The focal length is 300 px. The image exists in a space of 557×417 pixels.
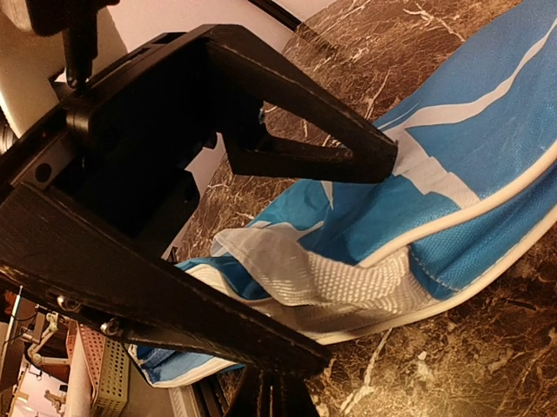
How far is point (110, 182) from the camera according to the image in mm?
84

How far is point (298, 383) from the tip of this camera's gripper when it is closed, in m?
0.025

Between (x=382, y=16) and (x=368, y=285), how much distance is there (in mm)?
425

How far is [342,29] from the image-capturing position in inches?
17.65

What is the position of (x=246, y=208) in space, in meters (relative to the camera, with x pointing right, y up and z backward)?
(-0.036, 0.002, -0.455)

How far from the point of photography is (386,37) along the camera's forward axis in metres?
0.321

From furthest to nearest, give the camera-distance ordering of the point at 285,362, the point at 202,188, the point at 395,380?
the point at 202,188
the point at 395,380
the point at 285,362

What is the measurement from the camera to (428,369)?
13.8cm

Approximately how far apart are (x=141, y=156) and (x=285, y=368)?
78 mm

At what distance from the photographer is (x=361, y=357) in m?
0.181

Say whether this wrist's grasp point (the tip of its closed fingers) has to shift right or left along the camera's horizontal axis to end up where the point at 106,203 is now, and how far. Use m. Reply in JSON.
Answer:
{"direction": "left", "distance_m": 0.053}

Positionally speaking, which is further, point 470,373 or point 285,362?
point 470,373

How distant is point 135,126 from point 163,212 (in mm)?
37

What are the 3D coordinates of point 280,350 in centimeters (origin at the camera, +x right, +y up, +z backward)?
(0.2, -3.2, -6.2)

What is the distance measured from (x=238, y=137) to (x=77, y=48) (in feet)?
0.225

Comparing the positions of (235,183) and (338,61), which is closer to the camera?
(338,61)

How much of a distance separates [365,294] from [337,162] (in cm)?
4.5

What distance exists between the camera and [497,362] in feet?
0.352

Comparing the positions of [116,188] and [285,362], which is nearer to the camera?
[285,362]

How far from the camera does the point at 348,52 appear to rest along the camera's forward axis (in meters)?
0.394

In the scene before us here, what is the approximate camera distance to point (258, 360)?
0.064 m

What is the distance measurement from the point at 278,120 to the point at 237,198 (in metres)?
0.155

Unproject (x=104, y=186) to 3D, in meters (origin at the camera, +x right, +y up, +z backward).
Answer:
(-0.051, 0.007, -0.082)

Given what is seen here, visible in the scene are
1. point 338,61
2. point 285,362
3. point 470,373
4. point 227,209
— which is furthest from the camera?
point 227,209

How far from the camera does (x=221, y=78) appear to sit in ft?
0.316

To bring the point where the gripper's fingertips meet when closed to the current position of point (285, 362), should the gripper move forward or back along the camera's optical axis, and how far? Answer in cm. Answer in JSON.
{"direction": "back", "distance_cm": 3.0}

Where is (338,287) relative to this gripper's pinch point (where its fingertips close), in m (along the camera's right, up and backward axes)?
(0.021, 0.027, 0.002)
